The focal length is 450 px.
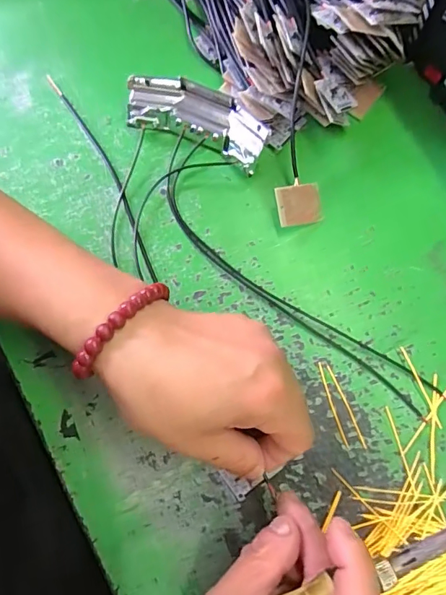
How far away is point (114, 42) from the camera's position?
0.343 m

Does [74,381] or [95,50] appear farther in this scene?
[95,50]

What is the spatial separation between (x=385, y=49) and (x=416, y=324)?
177mm

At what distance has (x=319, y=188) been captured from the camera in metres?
0.308

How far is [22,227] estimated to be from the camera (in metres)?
0.236

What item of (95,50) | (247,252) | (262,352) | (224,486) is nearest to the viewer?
(262,352)

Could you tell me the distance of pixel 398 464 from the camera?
0.272 meters

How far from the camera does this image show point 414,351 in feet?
0.934

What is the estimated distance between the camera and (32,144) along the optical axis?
0.323 m

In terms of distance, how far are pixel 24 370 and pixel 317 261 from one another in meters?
0.201

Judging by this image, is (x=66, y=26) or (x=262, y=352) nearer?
(x=262, y=352)

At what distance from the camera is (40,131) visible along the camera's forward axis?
0.325m

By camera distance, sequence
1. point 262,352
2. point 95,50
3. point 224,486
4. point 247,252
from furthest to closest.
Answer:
point 95,50 → point 247,252 → point 224,486 → point 262,352

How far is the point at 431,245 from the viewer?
0.302 metres

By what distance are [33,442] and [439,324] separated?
0.269 m

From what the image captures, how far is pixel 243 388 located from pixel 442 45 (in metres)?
0.245

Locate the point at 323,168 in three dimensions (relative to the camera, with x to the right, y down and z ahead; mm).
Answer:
(69, -88, 311)

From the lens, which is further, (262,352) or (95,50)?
(95,50)

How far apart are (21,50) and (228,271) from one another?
23.6 centimetres

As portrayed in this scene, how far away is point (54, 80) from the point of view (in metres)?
0.334

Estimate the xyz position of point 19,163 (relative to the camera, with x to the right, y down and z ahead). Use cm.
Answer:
(-14.3, -9.4, 32.0)

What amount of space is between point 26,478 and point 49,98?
10.28 inches

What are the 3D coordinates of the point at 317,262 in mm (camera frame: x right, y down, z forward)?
(63, -23, 300)
